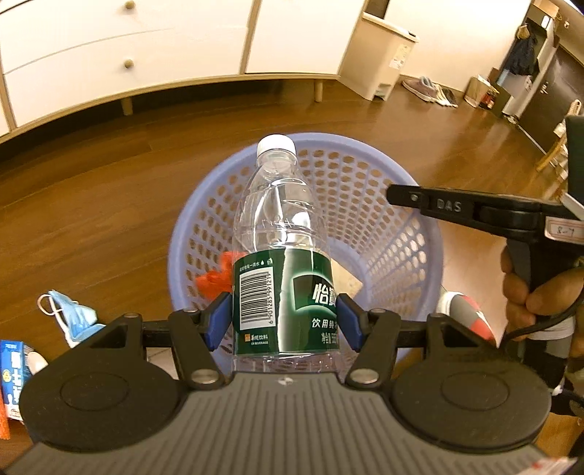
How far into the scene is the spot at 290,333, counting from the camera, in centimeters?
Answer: 11.1 centimeters
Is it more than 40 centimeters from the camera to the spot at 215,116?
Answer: yes
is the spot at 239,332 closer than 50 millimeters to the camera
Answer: no
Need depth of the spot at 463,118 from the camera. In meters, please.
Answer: 1.379 meters
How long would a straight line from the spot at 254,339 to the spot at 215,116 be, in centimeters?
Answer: 68.8 centimeters
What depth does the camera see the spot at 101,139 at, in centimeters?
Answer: 49.4 centimeters
